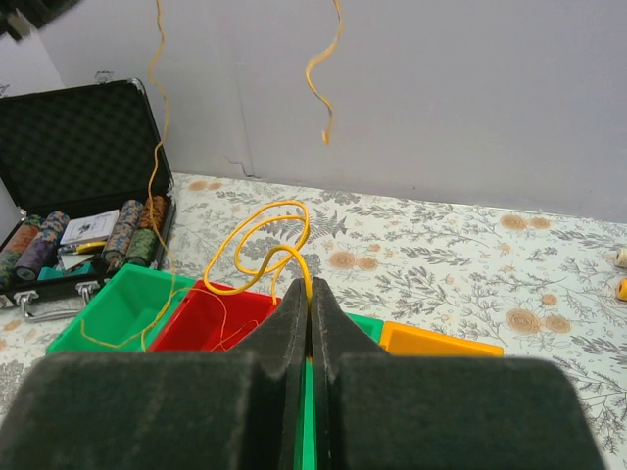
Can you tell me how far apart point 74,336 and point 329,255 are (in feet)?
1.191

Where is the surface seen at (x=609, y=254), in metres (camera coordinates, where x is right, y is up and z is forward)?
(0.432, -0.022, 0.555)

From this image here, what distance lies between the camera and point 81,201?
29.08 inches

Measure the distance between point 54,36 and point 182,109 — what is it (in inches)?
11.01

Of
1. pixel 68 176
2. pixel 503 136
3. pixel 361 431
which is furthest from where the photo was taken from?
pixel 68 176

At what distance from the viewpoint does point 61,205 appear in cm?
73.5

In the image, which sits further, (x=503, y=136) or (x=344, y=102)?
(x=344, y=102)

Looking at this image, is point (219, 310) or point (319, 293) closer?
point (319, 293)

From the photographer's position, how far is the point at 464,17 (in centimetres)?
51.5

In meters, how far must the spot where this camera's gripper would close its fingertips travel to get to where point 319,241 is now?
0.495

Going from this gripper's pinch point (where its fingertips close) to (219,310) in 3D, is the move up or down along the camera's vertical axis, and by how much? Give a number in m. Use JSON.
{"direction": "down", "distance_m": 0.073}

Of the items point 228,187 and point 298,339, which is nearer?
point 298,339

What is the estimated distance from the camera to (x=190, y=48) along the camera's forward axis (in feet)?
2.215

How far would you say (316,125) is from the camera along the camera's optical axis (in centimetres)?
69.4

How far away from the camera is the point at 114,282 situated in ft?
1.661

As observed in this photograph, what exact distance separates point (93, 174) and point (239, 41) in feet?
1.207

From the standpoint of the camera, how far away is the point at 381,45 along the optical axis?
1.879 feet

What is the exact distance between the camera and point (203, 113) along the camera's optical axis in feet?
2.480

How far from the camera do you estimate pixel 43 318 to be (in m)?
0.573

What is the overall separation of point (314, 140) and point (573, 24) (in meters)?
0.411

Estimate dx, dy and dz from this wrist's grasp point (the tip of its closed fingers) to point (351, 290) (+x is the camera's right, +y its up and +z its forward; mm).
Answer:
(55, -55, 407)

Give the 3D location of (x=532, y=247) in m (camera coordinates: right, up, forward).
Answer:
(0.333, -0.012, 0.582)

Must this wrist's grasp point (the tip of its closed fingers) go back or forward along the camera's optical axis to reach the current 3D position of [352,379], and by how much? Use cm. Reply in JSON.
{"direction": "back", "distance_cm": 11.5}

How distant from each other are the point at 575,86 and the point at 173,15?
632mm

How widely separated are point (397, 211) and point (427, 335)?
1.060 ft

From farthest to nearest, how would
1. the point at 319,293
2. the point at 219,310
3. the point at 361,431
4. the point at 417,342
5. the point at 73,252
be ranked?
1. the point at 73,252
2. the point at 219,310
3. the point at 417,342
4. the point at 319,293
5. the point at 361,431

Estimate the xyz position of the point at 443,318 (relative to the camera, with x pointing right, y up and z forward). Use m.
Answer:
(0.170, -0.104, 0.504)
